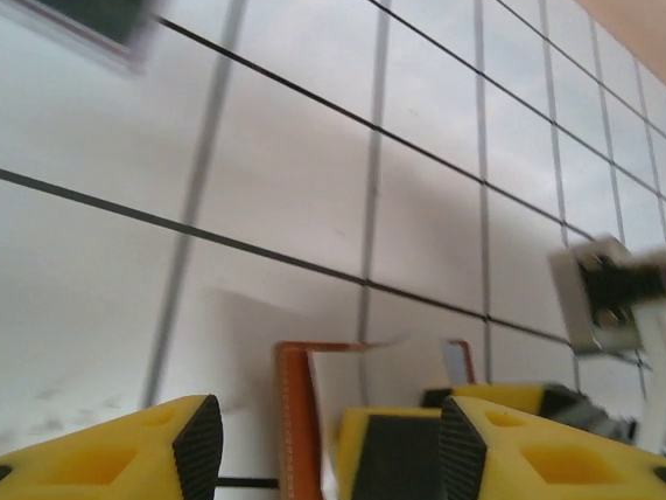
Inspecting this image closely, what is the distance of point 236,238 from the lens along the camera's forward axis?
21.5 cm

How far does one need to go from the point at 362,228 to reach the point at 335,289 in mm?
41

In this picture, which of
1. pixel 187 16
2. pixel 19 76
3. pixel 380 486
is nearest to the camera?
pixel 380 486

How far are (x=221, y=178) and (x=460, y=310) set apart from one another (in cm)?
16.6

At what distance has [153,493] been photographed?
0.061 meters

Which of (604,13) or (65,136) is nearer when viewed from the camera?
(65,136)

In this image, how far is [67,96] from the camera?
0.615 ft

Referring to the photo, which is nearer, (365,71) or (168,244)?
(168,244)

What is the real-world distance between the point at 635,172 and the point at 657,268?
0.419m

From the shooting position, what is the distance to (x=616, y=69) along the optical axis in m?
0.546

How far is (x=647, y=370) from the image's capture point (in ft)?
1.333

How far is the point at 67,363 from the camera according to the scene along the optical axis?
16.5 cm

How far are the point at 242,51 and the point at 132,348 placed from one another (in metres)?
0.161

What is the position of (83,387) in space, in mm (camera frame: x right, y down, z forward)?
(-91, 50, 166)

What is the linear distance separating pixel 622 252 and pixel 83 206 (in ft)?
0.657

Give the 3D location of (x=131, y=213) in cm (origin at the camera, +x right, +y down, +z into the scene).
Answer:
(-8.4, -1.5, 19.1)

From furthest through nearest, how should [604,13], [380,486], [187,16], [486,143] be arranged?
[604,13], [486,143], [187,16], [380,486]

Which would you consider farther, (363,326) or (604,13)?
(604,13)

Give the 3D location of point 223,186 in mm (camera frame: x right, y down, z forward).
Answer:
(-52, -30, 218)

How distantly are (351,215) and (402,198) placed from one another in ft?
0.144

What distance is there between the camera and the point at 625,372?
385 millimetres

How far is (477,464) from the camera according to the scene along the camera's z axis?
73mm

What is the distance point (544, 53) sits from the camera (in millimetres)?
446
